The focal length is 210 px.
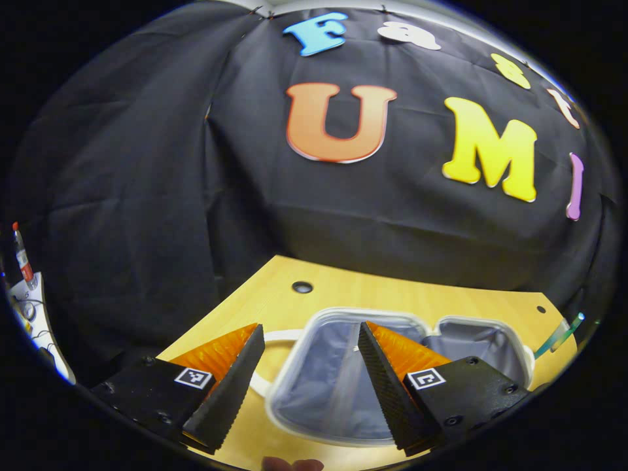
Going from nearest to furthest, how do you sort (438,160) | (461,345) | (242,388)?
(242,388)
(461,345)
(438,160)

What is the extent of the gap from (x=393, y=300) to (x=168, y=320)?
0.655 metres

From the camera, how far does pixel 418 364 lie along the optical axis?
0.076 m

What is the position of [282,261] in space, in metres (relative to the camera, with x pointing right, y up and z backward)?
(-0.088, -0.083, -0.578)

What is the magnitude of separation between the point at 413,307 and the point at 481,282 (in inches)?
12.11

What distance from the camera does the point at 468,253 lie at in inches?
18.63

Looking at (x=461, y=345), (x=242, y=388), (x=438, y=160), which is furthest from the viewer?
(x=438, y=160)

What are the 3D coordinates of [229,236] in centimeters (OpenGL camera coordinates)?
(-26.2, -0.3, -60.4)

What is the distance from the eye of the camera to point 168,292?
0.471 meters

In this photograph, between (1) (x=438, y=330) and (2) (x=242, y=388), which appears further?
(1) (x=438, y=330)

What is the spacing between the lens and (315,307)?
397 mm

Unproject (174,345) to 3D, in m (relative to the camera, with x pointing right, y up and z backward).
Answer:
(-0.218, -0.193, -0.224)

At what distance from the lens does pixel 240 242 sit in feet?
2.015

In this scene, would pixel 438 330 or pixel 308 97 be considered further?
pixel 308 97

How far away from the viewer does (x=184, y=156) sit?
0.441 meters

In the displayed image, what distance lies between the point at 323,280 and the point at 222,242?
34.2 cm

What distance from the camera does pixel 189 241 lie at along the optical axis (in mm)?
508

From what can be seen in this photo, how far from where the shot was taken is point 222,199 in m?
0.560

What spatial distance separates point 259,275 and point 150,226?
32.4 cm

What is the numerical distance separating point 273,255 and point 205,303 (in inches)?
11.68

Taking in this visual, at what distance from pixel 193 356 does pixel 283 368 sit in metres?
0.146

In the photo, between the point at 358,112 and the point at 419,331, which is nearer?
the point at 419,331

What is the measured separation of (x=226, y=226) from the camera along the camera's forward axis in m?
0.591
